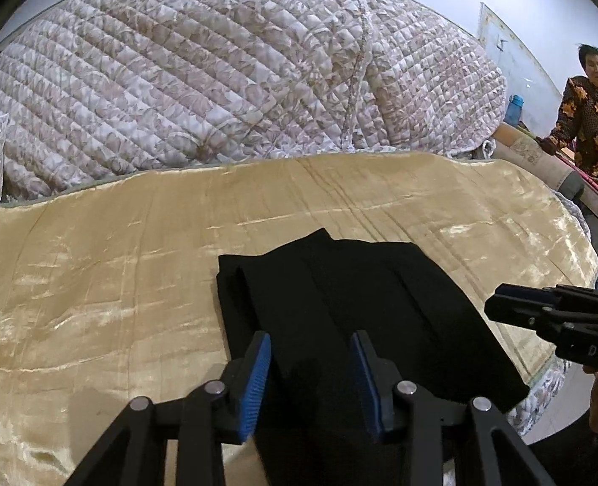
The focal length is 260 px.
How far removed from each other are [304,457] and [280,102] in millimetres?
501

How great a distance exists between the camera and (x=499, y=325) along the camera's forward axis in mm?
201

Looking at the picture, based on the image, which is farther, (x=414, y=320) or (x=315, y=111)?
(x=315, y=111)

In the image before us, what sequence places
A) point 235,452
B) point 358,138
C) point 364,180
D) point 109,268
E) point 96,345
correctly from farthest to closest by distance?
point 358,138 > point 364,180 > point 109,268 > point 96,345 > point 235,452

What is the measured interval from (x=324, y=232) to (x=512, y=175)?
0.692m

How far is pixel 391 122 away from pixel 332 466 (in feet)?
2.073

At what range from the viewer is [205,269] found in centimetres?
23.2

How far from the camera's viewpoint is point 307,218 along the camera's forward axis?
312 millimetres

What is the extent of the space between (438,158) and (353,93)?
23.6 cm

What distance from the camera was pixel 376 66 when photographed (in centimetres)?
43.3

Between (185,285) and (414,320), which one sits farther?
(185,285)

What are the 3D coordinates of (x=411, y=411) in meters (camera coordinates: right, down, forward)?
(0.033, 0.049, 0.060)

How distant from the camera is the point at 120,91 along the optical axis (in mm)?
325

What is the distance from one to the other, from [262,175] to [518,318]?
367mm

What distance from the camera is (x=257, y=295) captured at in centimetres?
19.0

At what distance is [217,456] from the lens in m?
0.047

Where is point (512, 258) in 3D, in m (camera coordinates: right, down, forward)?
(0.308, 0.013, 0.282)

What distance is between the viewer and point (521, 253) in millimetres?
292

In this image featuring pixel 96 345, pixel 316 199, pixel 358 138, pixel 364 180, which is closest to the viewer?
pixel 96 345

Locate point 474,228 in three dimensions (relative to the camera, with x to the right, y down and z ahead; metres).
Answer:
(0.263, -0.028, 0.328)

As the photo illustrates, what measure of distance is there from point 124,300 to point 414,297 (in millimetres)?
255

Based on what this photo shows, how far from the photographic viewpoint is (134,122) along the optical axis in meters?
0.358

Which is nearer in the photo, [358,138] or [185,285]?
[185,285]
